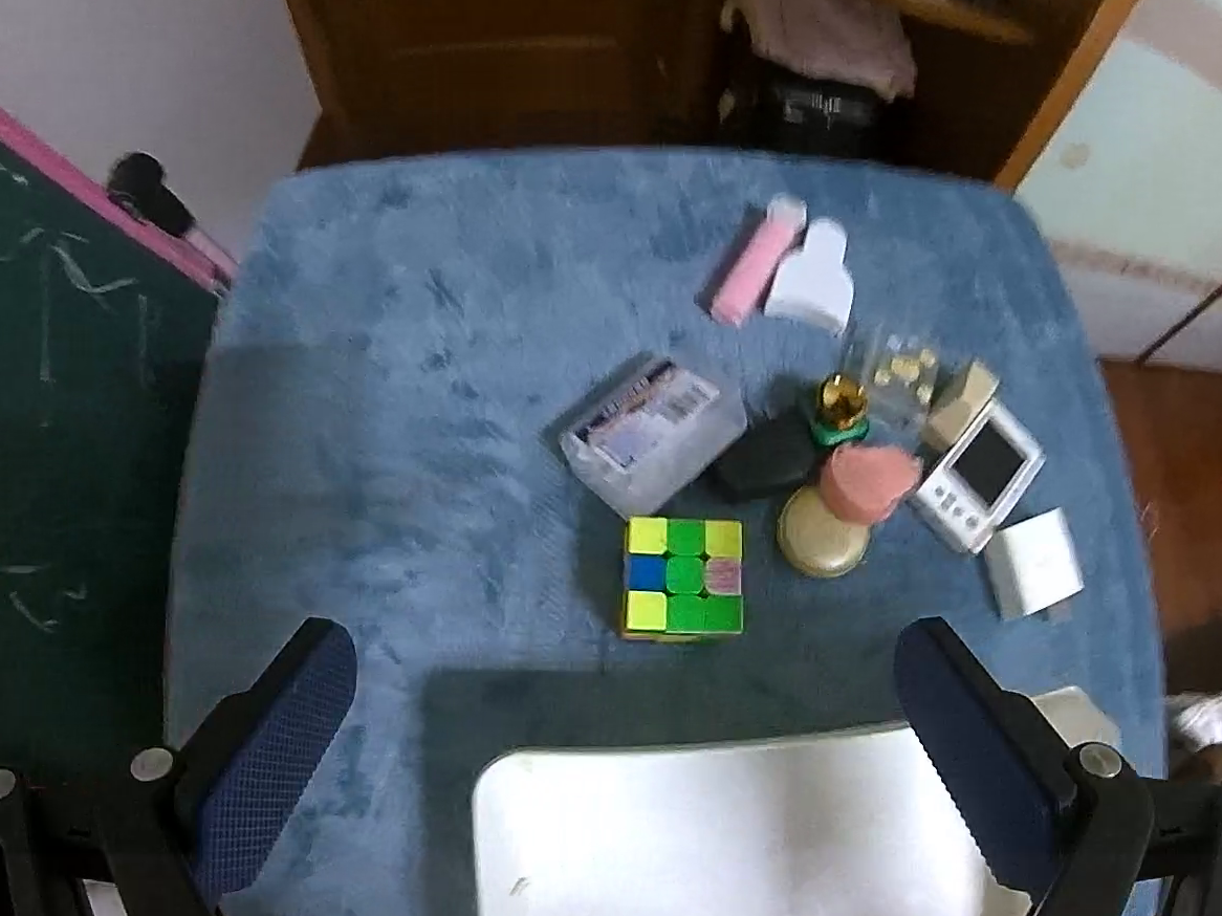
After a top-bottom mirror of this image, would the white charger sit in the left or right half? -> right
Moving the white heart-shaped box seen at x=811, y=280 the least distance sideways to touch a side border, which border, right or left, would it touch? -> right
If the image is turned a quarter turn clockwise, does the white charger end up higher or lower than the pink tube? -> lower
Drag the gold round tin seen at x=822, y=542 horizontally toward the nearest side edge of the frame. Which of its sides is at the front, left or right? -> right
